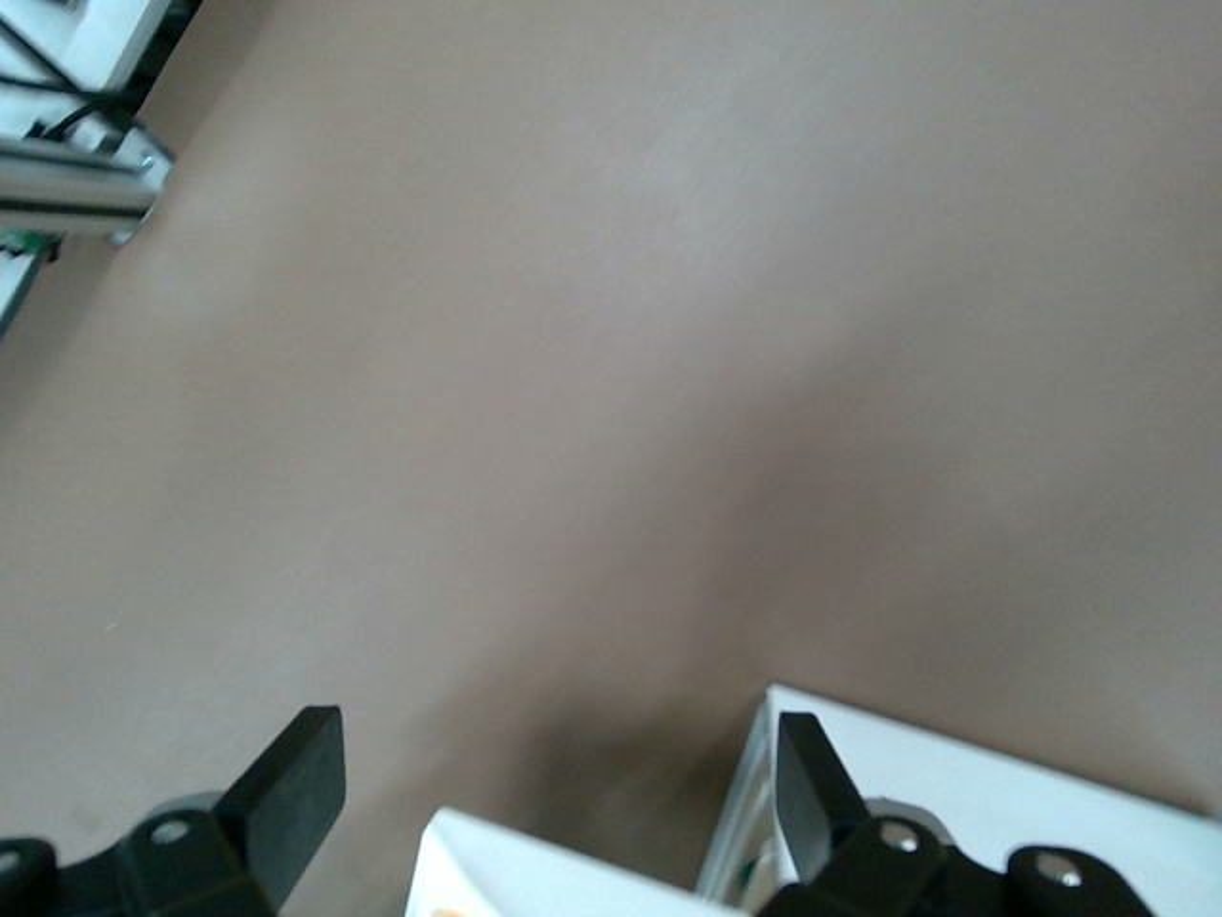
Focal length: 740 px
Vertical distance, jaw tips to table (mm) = 361
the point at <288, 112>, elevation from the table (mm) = 0
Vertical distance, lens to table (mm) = 500
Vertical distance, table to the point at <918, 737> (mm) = 15
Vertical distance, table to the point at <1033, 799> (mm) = 40
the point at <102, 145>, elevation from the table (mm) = 21
